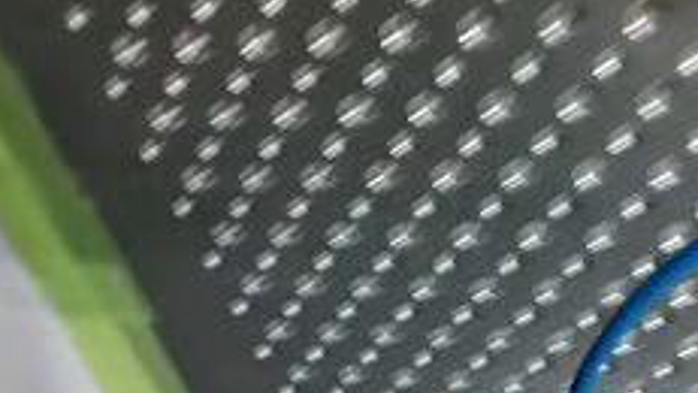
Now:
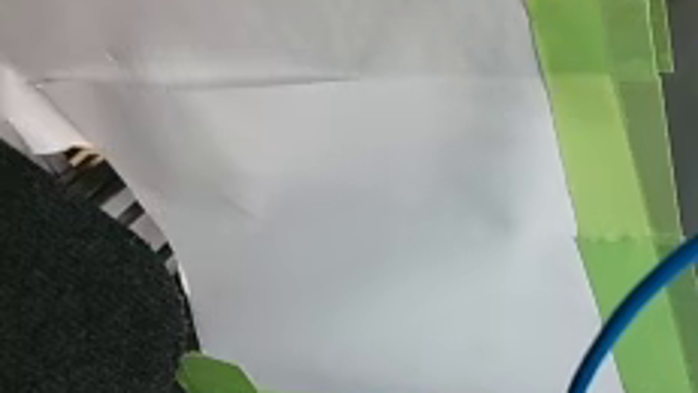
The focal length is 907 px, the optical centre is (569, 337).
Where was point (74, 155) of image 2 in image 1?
out of view
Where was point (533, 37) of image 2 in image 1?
[36, 283]
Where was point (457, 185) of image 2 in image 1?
[18, 385]
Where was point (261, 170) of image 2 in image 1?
out of view
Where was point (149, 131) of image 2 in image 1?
out of view
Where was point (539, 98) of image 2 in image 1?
[58, 327]
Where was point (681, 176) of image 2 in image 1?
out of view
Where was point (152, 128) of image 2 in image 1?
out of view
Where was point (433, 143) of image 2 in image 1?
out of view
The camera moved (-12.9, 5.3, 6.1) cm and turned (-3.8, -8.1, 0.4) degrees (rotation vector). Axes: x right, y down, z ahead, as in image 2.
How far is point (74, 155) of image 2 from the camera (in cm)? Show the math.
Match in image 1: out of view, so can't triangulate
Depth by eye ≈ 46.2 cm
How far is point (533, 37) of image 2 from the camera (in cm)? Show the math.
Match in image 1: (36, 283)
Lens distortion: small
Corrected for the turn = (36, 283) rotated by (3.8, 8.1, -0.4) degrees = (193, 231)
Disparity in x = 193 - 533 = -340 px
Pixels from centre = 193 - 569 = -376 px
Depth = (focal length · move right - pixels from centre · move ahead) / disparity = (907 · (-12.9) - (-376) · 6.1) / (-340) = (-11700.3 - (-2293.6)) / (-340) = -9406.7 / (-340) = 27.7 cm
